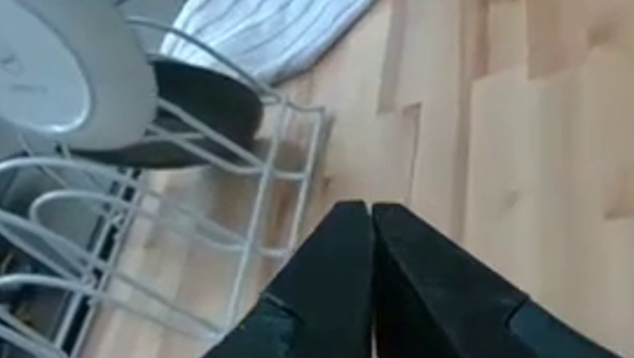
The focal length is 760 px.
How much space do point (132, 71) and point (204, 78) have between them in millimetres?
98

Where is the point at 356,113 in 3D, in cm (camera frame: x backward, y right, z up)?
(-62.4, 3.2, 5.5)

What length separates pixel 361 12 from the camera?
698 mm

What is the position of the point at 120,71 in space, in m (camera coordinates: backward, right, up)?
(-0.488, -0.129, 0.071)

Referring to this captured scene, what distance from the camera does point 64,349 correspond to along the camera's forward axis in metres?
0.696

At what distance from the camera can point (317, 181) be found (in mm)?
609

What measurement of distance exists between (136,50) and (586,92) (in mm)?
290

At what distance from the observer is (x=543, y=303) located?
41.8 cm

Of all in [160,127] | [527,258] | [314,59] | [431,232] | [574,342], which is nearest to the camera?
[574,342]

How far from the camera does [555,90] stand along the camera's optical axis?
1.625 ft

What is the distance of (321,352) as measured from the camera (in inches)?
2.57

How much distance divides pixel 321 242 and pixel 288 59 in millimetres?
642

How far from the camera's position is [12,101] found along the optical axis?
0.523 metres

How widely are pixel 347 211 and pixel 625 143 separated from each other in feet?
1.239

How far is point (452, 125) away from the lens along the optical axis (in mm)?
542

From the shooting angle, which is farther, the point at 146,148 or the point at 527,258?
the point at 146,148

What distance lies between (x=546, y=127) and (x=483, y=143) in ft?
0.149

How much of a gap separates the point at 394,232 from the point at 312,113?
0.572 metres

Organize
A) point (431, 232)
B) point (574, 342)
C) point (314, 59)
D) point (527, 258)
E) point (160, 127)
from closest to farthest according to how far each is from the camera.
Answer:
1. point (574, 342)
2. point (431, 232)
3. point (527, 258)
4. point (160, 127)
5. point (314, 59)

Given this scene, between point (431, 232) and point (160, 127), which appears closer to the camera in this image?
point (431, 232)

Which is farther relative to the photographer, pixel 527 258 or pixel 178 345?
pixel 178 345

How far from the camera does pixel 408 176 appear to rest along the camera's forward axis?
21.34 inches

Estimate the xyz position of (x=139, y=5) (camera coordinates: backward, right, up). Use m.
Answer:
(-3.848, -0.925, 0.899)
